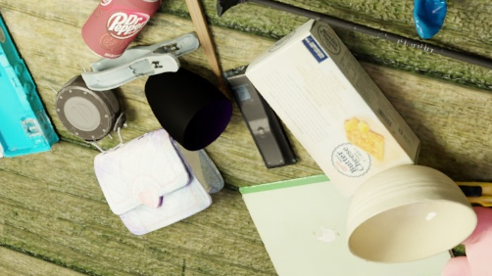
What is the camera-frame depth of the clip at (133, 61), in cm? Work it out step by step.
Edge pixels: (83, 79), (199, 46)
Physical span across the view ≈ 15.8 cm
Span in the image = sqrt((199 - 83)^2 + (79 - 46)^2) = 121 px
Focal length ≈ 900 px
Distance = focal length * physical span / span in the image = 900 * 15.8 / 121 = 117.5 cm
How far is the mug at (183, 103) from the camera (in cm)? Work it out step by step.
Edge pixels: (150, 76), (215, 141)
Physical span across the view ≈ 11.8 cm
Span in the image = sqrt((215 - 150)^2 + (141 - 76)^2) = 92 px
Distance = focal length * physical span / span in the image = 900 * 11.8 / 92 = 115.4 cm
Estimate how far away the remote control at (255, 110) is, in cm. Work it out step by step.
Edge pixels: (237, 67), (284, 166)
Physical span across the view ≈ 14.2 cm
Span in the image = sqrt((284 - 237)^2 + (166 - 67)^2) = 110 px
Distance = focal length * physical span / span in the image = 900 * 14.2 / 110 = 116.2 cm
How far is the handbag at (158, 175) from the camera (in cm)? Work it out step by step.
Edge pixels: (107, 204), (211, 159)
Physical span across the view ≈ 15.7 cm
Span in the image = sqrt((211 - 107)^2 + (204 - 159)^2) = 113 px
Distance = focal length * physical span / span in the image = 900 * 15.7 / 113 = 125.0 cm
